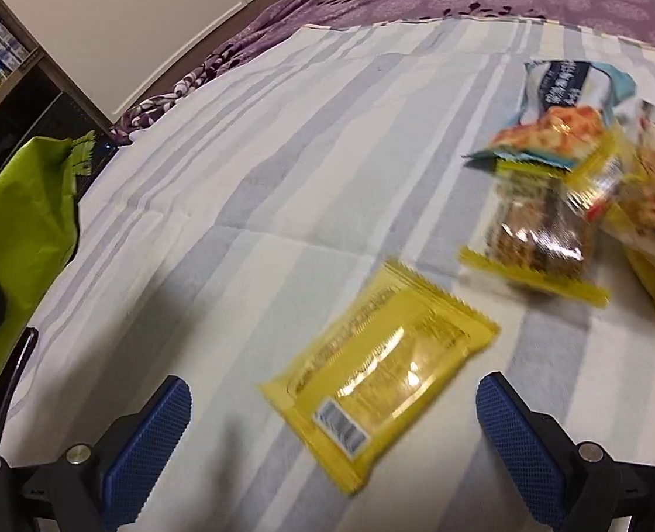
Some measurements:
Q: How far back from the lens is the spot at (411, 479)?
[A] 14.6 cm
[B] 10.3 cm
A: B
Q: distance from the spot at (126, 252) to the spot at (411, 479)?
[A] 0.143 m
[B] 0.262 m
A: B
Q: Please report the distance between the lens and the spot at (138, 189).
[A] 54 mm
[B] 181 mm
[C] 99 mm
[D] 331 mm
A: D
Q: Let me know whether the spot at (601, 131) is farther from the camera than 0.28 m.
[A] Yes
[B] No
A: B
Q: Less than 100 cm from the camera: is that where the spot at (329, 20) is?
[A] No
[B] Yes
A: B
